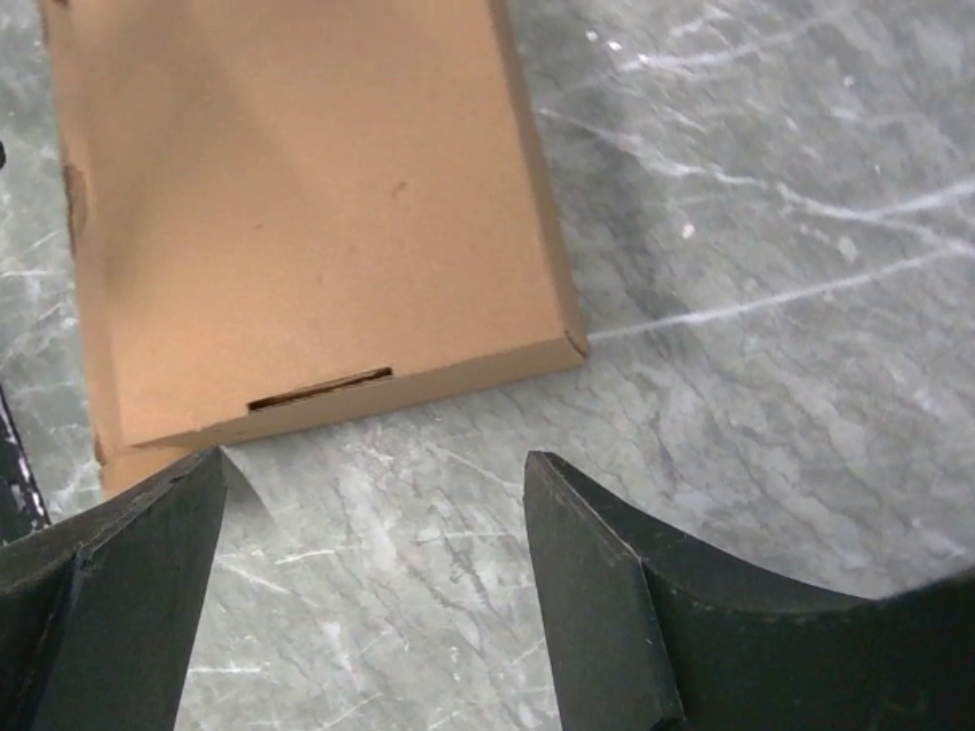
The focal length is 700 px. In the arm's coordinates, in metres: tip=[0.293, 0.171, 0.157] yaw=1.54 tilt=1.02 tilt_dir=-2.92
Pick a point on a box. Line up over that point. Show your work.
Box: pixel (324, 276)
Spot straight below the gripper: (524, 459)
Error right in the image: about -0.059 m
Error up in the image: about 0.066 m
Image right, in the arm's axes = (cos(yaw), sin(yaw)) = (cos(1.54), sin(1.54)) = (0.031, 1.000)
Image up, in the arm's axes = (-sin(yaw), cos(yaw)) = (-1.000, 0.031)
Move = error right * image right + error up * image up = -0.059 * (0.031, 1.000) + 0.066 * (-1.000, 0.031) = (-0.068, -0.057) m
New position = tip + move = (0.293, 0.171) + (-0.068, -0.057) = (0.225, 0.114) m
Length of the move = sqrt((-0.068)^2 + (-0.057)^2) = 0.089 m
Lined up before the move (within 0.02 m)? 0.089 >= 0.02, so no
